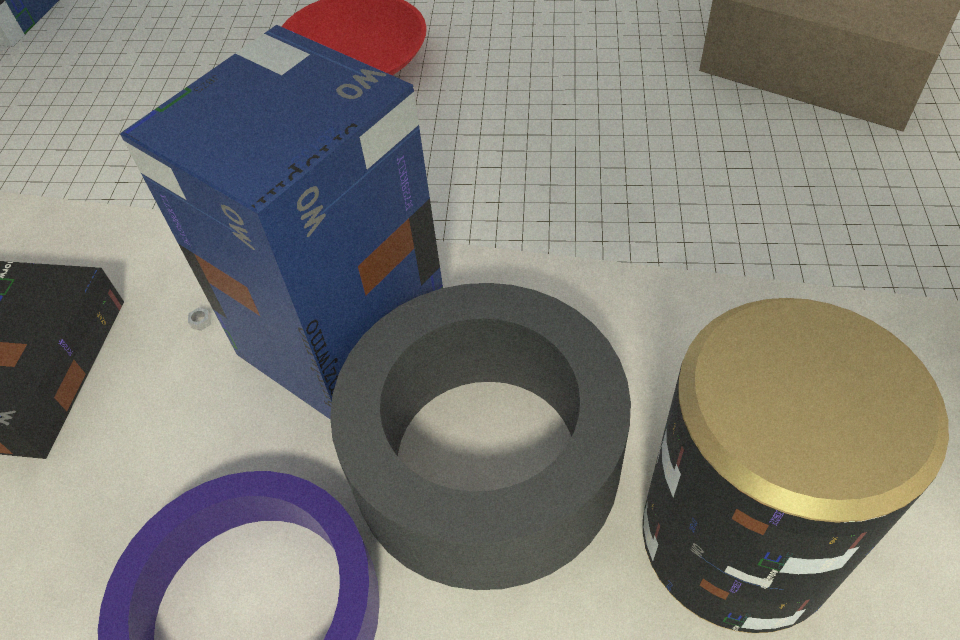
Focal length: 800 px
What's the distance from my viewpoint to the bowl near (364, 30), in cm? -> 53.2
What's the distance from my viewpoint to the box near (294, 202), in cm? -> 26.0
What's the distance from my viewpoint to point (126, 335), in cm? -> 39.4
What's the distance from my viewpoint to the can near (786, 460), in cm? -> 21.6
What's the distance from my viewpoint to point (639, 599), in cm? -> 30.4
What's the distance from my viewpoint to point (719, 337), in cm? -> 24.1
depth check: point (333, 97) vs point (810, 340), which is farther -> point (333, 97)
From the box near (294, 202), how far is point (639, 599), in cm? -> 19.3
